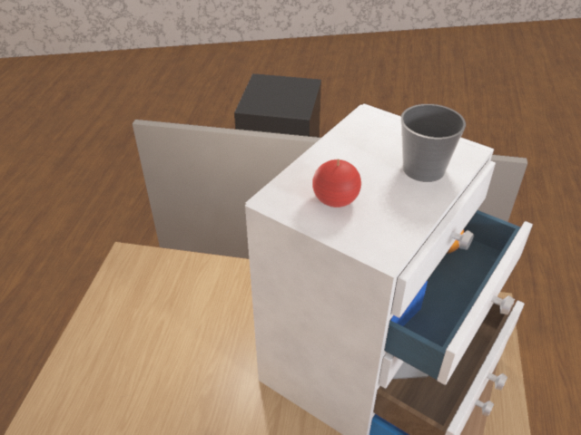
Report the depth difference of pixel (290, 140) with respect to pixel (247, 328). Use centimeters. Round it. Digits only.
18
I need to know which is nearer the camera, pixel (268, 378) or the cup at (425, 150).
cup at (425, 150)
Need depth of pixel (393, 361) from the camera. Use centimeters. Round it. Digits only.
84
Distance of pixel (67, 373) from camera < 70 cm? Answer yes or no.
no
